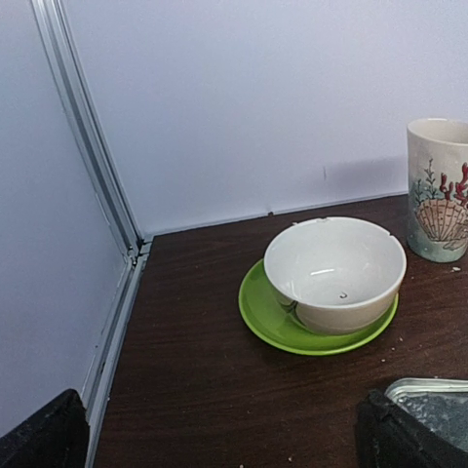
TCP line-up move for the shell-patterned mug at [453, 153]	right: 21 cm; up: 6 cm
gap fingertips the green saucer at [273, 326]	19 cm
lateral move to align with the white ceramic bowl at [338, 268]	right: 11 cm
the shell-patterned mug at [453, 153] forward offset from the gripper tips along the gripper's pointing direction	18 cm
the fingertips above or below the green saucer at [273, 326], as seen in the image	below
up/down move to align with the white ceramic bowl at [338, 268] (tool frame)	down: 6 cm
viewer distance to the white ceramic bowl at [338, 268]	30 cm
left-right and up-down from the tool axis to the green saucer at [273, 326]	right: 5 cm; down: 9 cm
